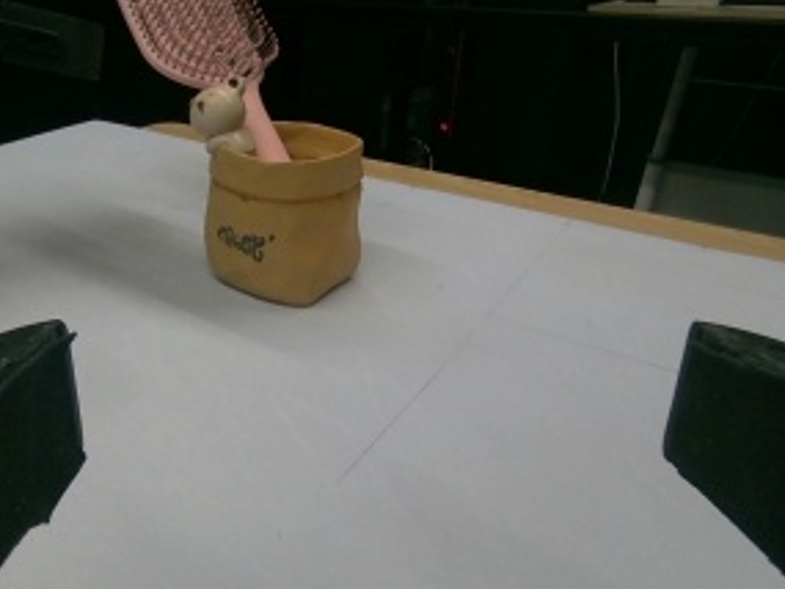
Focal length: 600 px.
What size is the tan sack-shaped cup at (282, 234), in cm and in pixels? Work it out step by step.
Real size ≈ 9.8 cm
Edges: (280, 301), (286, 125)
Apparent size = √((286 − 280)² + (301 − 125)²) = 176 px
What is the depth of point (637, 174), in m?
1.539
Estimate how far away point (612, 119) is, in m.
1.524
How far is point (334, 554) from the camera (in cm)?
18.4
